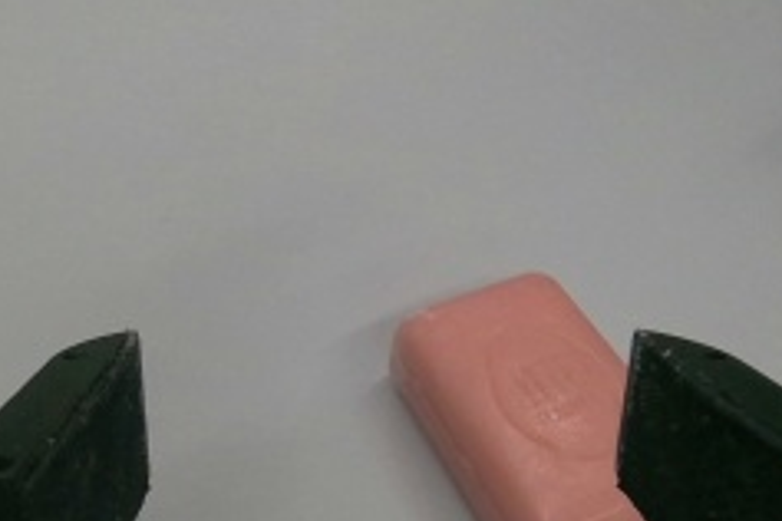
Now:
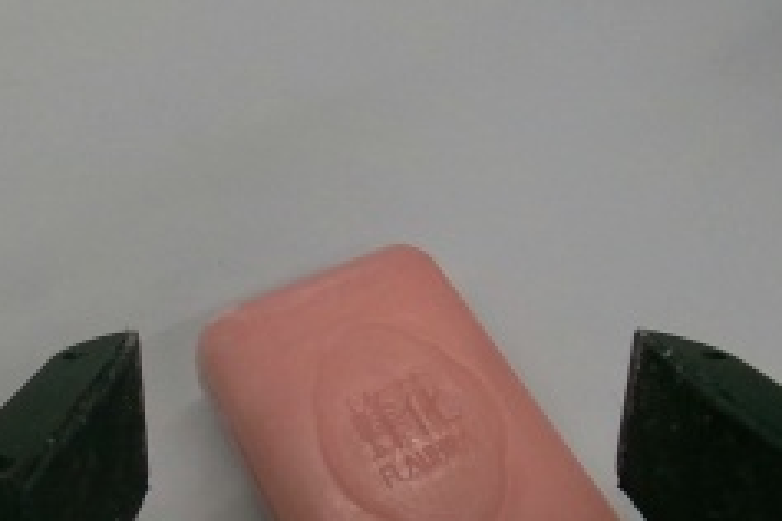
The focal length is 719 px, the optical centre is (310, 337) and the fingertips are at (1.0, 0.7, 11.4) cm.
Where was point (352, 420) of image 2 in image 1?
[515, 382]
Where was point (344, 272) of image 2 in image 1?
[498, 288]
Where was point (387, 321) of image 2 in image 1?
[532, 320]
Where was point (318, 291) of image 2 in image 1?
[483, 299]
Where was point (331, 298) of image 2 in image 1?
[492, 304]
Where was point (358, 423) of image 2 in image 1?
[519, 384]
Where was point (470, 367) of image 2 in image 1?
[590, 352]
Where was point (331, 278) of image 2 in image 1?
[490, 292]
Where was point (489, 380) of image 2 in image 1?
[606, 361]
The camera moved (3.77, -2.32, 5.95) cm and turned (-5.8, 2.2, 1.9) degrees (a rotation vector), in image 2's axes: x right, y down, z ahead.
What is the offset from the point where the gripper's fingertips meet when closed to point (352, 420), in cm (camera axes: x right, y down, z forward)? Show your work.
In image 1: (515, 382)
Lens distortion: small
Without the rotation = (515, 382) rotated by (5.8, -2.2, -1.9) degrees = (485, 303)
Shift in x = 485 - 352 = 133 px
Pixels from centre = 485 - 310 = 175 px
Depth = (focal length * move right - pixels from centre * move ahead) / shift = (719 * 3.77 - 175 * 5.95) / 133 = (2710.63 - 1041.25) / 133 = 1669.38 / 133 = 12.6 cm
Right of the camera = (x - centre x) * depth / focal length = (352 - 310) * 12.6 / 719 = 0.7 cm
Down from the camera = (y - centre y) * depth / focal length = (420 - 337) * 12.6 / 719 = 1.5 cm
Offset = (right, down, depth) - fingertips = (0.7, 1.5, 12.6) - (1.0, 0.7, 11.4) = (-0.3, 0.8, 1.2) cm
Between the fingers? maybe
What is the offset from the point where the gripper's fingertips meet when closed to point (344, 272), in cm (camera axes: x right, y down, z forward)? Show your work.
In image 1: (498, 288)
Lens distortion: small
Without the rotation = (498, 288) rotated by (5.8, -2.2, -1.9) degrees = (468, 209)
Shift in x = 468 - 344 = 124 px
Pixels from centre = 468 - 310 = 158 px
Depth = (focal length * move right - pixels from centre * move ahead) / shift = (719 * 3.77 - 158 * 5.95) / 124 = (2710.63 - 940.1) / 124 = 1770.53 / 124 = 14.3 cm
Right of the camera = (x - centre x) * depth / focal length = (344 - 310) * 14.3 / 719 = 0.7 cm
Down from the camera = (y - centre y) * depth / focal length = (272 - 337) * 14.3 / 719 = -1.3 cm
Offset = (right, down, depth) - fingertips = (0.7, -1.3, 14.3) - (1.0, 0.7, 11.4) = (-0.3, -2.0, 2.9) cm
Between the fingers? no
